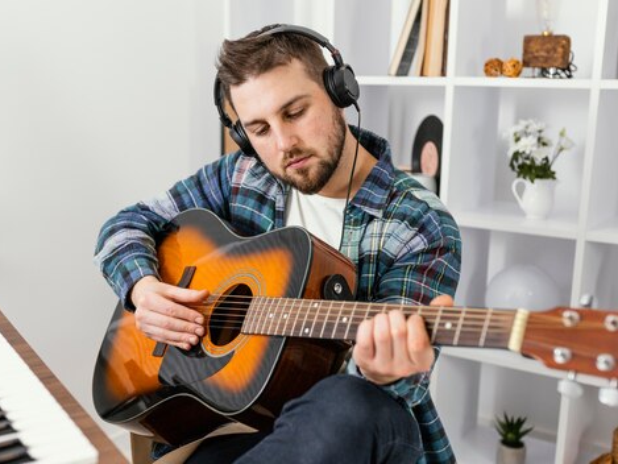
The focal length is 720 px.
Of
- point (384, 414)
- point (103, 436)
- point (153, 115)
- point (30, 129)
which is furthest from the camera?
point (153, 115)

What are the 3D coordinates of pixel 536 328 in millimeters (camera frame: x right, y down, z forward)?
(233, 99, 742)

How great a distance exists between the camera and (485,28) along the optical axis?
2.04 meters

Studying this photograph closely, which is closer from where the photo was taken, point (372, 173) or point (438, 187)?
point (372, 173)

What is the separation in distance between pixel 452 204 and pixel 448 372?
49 centimetres

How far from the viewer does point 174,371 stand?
1184 millimetres

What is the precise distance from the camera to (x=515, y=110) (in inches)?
83.5

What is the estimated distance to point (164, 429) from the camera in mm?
1264

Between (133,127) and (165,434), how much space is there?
1.10 metres

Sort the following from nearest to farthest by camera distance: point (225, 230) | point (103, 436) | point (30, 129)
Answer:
point (103, 436) → point (225, 230) → point (30, 129)

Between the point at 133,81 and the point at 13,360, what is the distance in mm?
1321

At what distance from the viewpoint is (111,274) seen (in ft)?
4.57

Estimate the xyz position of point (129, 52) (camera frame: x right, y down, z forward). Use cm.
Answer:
(-51, -52, 206)

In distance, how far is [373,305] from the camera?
92cm

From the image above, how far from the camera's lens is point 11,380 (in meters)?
0.85

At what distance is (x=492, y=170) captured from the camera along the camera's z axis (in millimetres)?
2133

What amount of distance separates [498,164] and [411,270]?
110 cm

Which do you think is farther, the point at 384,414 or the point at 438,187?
the point at 438,187

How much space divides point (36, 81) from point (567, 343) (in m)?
1.54

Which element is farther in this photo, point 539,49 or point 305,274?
point 539,49

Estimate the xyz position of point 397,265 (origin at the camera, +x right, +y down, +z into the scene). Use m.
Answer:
(0.15, 0.06, 1.23)

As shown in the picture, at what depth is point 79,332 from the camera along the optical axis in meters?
2.06

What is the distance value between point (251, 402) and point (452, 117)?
1.12m
